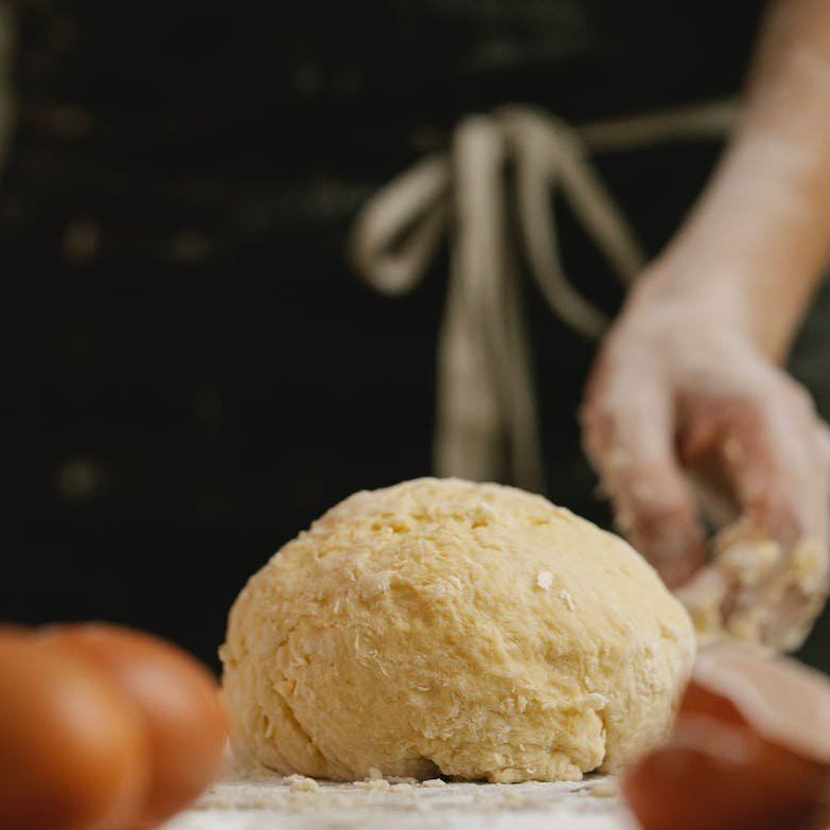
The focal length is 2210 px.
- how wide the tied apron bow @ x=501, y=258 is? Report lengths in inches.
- 5.9 inches
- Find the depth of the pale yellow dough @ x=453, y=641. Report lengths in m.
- 0.629 meters
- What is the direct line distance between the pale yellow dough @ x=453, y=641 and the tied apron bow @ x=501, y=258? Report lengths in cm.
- 30.1 centimeters
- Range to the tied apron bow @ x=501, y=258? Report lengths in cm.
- 89.6 centimeters
